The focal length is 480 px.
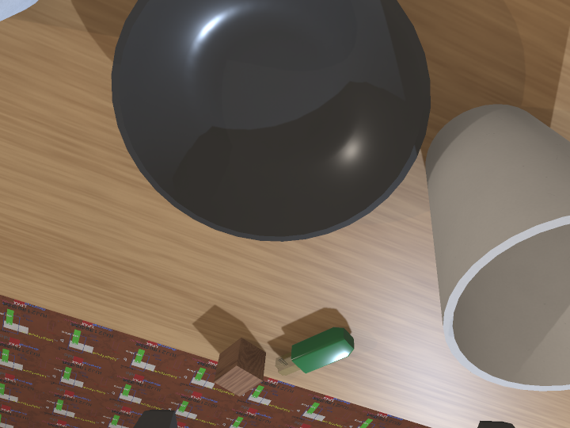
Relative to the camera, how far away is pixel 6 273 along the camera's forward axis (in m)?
0.30

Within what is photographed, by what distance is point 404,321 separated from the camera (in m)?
0.30

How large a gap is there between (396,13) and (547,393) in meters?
0.29

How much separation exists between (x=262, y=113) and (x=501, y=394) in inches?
10.37

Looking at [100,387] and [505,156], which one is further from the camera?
[100,387]

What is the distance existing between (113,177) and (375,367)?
0.690 feet

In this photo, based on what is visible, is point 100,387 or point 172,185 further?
point 100,387

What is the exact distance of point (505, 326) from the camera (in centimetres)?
19.1

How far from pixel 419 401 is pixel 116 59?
0.30 meters

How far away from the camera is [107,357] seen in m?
1.84

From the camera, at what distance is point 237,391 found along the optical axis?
31.7 cm

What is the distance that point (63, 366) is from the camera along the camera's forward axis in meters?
1.89

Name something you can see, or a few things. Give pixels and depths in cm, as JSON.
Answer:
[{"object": "bowl", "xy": [271, 109], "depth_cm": 22.2}, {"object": "cup", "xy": [485, 213], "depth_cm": 15.3}, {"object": "plug", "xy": [317, 352], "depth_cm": 30.4}, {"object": "block", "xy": [240, 367], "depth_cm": 30.3}]

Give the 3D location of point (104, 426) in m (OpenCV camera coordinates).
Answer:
(-0.795, 0.934, 2.124)

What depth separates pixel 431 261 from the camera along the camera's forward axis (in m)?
0.27

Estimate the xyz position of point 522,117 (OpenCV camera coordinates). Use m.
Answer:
(0.099, -0.040, 0.201)

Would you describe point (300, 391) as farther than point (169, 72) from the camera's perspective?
Yes

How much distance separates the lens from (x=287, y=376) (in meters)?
0.34
